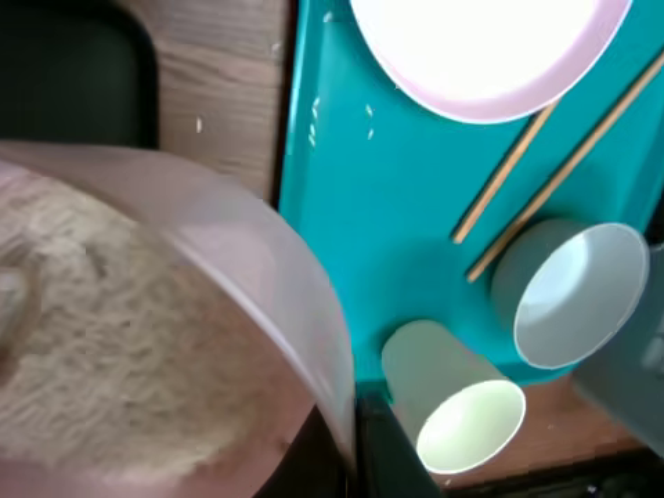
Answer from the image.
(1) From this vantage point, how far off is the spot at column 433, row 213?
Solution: 29.7 cm
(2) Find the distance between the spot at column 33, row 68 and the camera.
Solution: 20.3 cm
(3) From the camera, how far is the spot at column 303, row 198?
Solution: 26.6 cm
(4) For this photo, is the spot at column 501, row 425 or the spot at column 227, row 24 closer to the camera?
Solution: the spot at column 227, row 24
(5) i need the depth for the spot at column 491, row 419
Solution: 29.0 cm
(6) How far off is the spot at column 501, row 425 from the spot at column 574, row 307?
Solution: 13.1 cm
